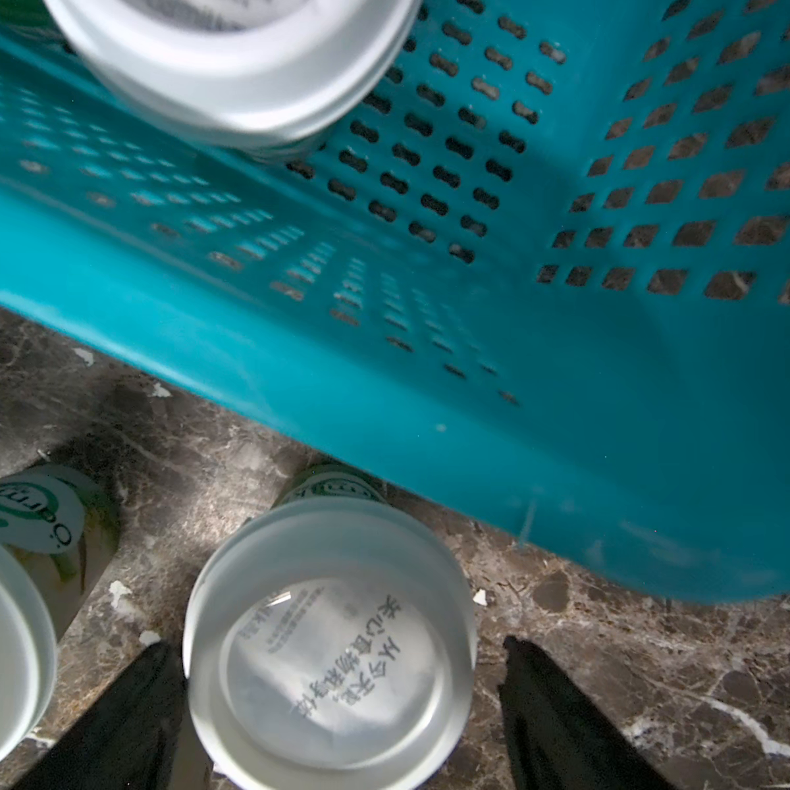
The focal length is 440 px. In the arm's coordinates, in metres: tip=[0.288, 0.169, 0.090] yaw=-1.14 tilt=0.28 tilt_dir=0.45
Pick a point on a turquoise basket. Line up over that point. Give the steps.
Turquoise basket: at (599, 291)
Spot straight below the gripper: (339, 619)
Error right in the picture ≈ 0.068 m
Error up in the picture ≈ 0.073 m
Picture right, in the arm's axes = (cos(yaw), sin(yaw)) = (cos(-1.14), sin(-1.14)) = (0.418, -0.909)
Picture up, in the arm's axes = (-sin(yaw), cos(yaw)) = (0.909, 0.418)
Move = error right * picture right + error up * picture up = 0.068 * (0.418, -0.909) + 0.073 * (0.909, 0.418) = (0.095, -0.031) m
New position = tip + move = (0.288, 0.169) + (0.095, -0.031) = (0.383, 0.138) m
Length of the move = sqrt(0.095^2 + (-0.031)^2) = 0.100 m
Lined up before the move (within 0.02 m)? 0.100 >= 0.02, so no
